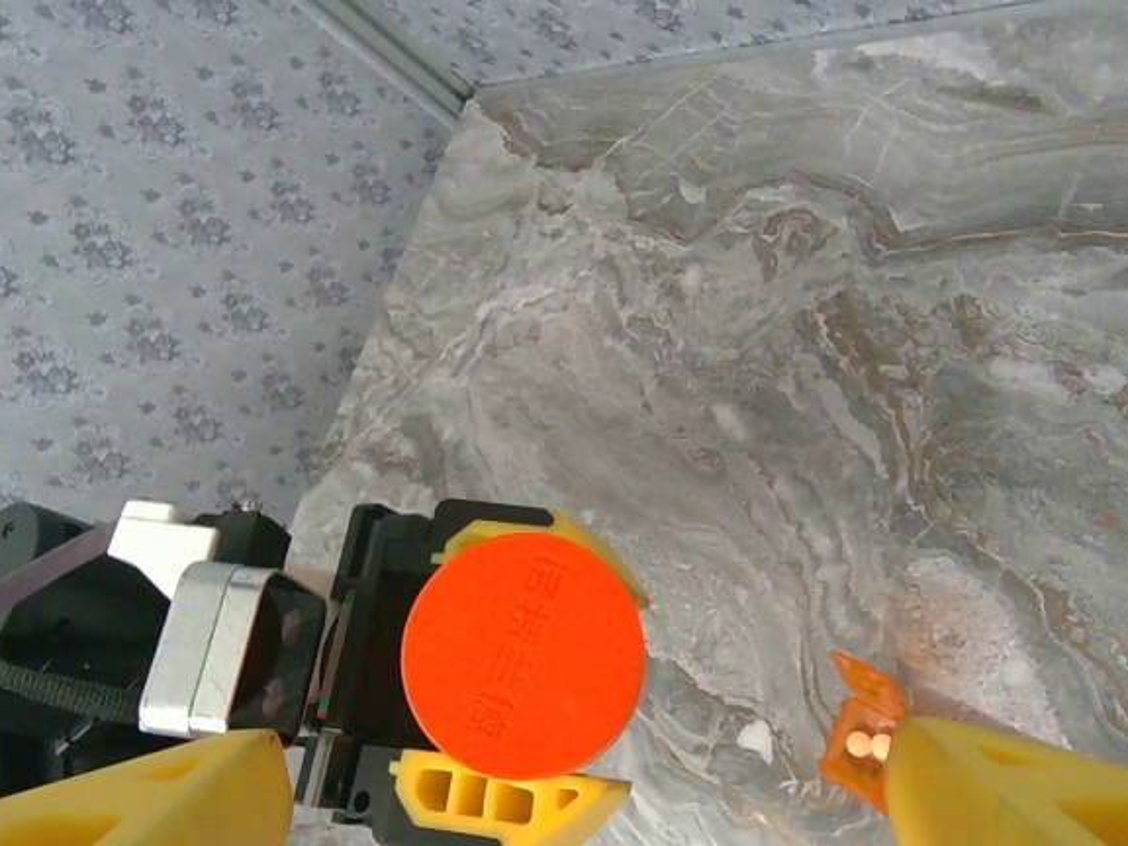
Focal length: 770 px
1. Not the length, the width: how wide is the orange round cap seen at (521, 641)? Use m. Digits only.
0.049
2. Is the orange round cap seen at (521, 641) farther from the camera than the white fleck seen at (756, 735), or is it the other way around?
white fleck
